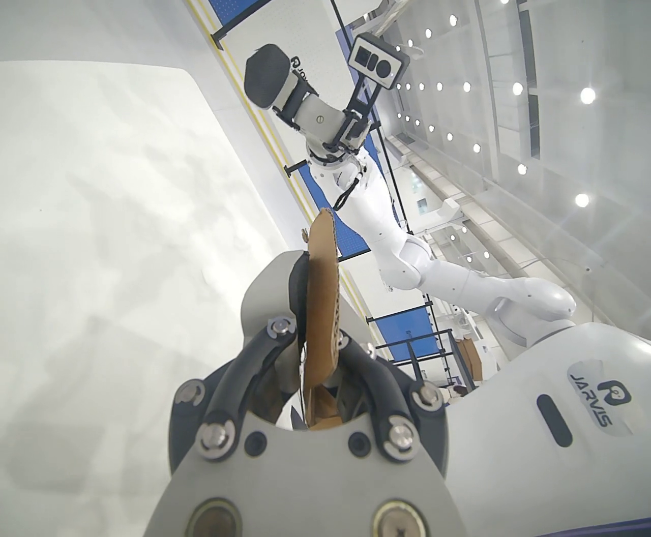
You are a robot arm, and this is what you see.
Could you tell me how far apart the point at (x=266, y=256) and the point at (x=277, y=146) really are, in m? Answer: 2.72 m.
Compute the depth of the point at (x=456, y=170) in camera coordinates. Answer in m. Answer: 5.51 m.
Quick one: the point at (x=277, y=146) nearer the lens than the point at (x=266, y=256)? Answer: No.
